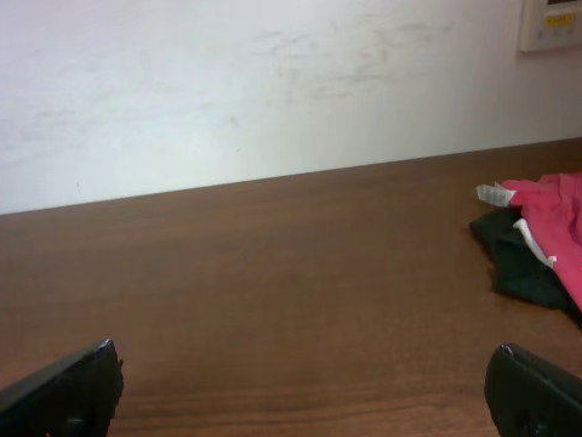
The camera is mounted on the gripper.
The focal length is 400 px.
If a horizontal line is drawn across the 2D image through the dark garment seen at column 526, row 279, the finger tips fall below it.
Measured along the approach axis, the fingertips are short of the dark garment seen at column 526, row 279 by 0.217m.
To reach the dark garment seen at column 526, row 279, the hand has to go right.
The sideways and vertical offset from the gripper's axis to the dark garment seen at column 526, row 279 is 0.193m right and 0.119m down.
